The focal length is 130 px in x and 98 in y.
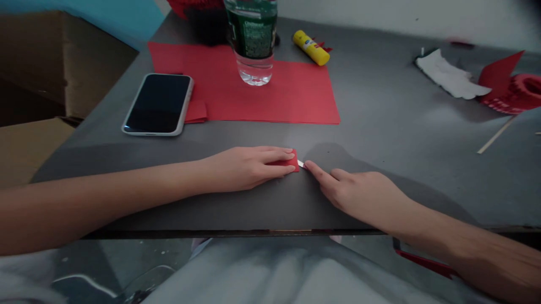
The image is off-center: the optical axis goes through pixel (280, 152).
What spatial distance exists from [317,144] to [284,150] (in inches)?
2.58

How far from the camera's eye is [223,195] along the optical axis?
18.2 cm

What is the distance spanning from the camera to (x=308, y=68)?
12.06 inches

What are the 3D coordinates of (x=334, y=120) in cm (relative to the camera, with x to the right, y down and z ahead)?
(10.4, -8.2, 25.6)

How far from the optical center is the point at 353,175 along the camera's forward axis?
0.16m

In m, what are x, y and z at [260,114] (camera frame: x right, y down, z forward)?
(-0.037, -0.091, 0.237)

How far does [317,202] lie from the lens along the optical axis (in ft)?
0.63

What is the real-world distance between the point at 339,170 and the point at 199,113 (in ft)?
0.82

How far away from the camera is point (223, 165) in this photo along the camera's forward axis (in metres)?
0.15

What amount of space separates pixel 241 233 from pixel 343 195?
0.494 ft

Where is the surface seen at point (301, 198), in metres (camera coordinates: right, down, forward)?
(0.030, 0.087, 0.191)

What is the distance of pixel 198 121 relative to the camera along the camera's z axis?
0.22 m

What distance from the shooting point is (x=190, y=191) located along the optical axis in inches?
5.67

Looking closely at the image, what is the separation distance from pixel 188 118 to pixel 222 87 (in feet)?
0.34

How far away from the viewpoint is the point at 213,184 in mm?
146

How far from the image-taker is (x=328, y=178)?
172 mm
